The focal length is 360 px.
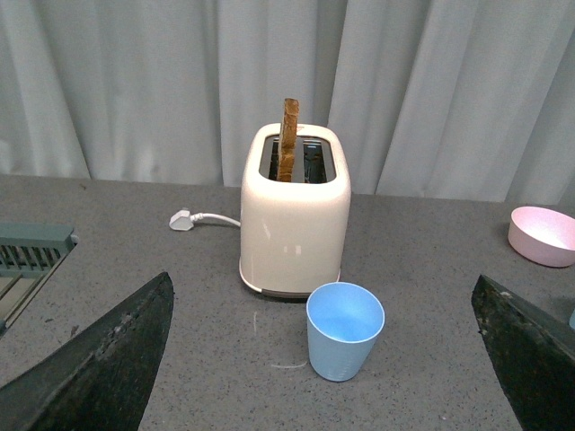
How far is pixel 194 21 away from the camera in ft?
1.831

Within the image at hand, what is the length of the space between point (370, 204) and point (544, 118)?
0.342 metres

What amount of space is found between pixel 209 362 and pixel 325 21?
511 mm

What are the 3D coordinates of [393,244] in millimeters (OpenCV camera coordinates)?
(174, 39, 589)

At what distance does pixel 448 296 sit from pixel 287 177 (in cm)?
28.6

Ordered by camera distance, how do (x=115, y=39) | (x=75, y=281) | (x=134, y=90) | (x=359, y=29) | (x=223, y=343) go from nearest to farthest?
(x=223, y=343), (x=75, y=281), (x=359, y=29), (x=115, y=39), (x=134, y=90)

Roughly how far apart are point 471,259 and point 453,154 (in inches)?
8.35

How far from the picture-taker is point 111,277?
1.614ft

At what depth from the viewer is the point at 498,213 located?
0.693m

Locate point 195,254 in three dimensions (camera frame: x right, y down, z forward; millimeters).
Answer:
(-138, 51, 538)

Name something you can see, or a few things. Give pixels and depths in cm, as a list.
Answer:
- cream plastic toaster (295, 215): 39.3 cm

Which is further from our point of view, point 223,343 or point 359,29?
point 359,29

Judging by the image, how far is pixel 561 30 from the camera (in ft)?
1.776

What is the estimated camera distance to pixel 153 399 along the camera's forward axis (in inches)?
13.83

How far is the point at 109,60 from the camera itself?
597mm

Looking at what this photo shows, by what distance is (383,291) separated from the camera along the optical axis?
0.495 meters

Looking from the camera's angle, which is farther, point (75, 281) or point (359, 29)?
point (359, 29)

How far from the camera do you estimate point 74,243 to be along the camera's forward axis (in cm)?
56.3
